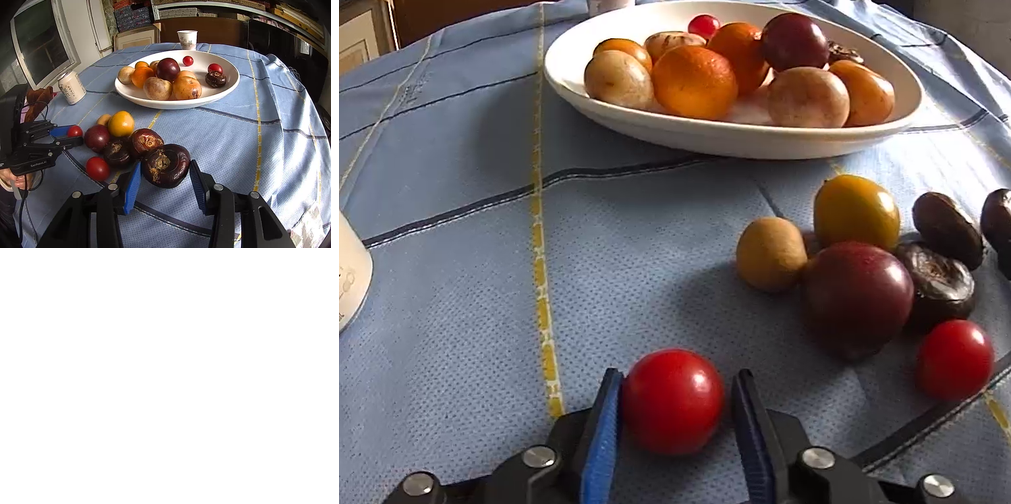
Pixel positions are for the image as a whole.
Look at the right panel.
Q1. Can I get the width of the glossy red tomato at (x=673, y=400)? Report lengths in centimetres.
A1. 2.9 cm

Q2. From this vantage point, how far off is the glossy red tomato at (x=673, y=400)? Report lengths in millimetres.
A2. 103 mm

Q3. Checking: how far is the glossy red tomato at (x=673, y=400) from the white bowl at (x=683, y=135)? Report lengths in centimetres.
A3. 11.6 cm

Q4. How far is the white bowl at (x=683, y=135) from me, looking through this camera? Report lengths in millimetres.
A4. 170 mm

